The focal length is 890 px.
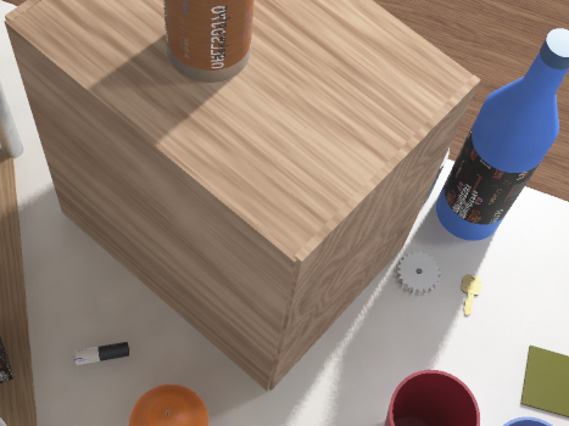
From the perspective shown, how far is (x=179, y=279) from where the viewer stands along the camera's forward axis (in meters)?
0.818

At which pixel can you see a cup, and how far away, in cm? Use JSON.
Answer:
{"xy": [429, 421], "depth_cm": 86.0}

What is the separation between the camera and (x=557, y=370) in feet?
2.967

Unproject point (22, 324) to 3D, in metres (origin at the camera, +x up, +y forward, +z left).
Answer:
(-0.108, 0.882, 0.253)

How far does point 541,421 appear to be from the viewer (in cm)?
78.6

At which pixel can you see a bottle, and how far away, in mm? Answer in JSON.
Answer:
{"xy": [506, 144], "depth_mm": 805}

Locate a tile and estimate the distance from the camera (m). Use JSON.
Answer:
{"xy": [554, 382], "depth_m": 0.898}

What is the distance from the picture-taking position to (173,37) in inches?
25.06

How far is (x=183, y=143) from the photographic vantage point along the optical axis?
64.0cm

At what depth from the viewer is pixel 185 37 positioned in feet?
2.051

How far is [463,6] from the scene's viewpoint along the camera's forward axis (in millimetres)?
2225

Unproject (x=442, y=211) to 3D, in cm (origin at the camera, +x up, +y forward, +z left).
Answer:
(0.2, 96.3, -17.4)

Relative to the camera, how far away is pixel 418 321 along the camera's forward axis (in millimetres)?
921
